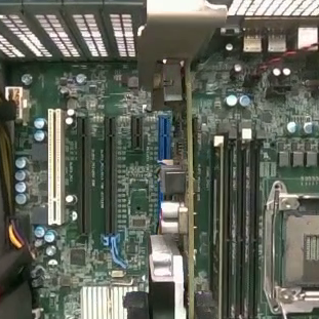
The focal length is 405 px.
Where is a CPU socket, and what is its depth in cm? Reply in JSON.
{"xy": [311, 247], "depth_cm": 31.2}
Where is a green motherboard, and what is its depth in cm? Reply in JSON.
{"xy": [95, 309], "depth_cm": 30.9}
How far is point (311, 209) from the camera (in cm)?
31.0
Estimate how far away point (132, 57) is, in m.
0.302
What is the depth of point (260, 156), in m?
0.311
